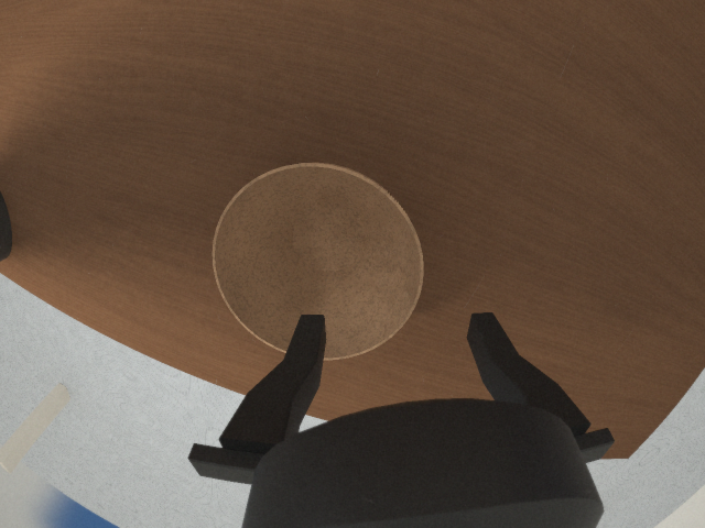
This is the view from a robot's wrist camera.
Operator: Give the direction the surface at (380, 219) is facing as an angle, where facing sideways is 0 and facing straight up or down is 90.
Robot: 39°.
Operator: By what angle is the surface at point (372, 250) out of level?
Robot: 44°.
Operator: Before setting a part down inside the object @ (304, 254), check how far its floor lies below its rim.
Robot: 48 mm.
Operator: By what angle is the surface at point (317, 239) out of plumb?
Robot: 90°.
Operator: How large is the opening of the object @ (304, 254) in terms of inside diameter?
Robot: 96 mm.
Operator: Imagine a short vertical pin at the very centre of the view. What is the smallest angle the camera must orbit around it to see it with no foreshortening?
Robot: 66°.
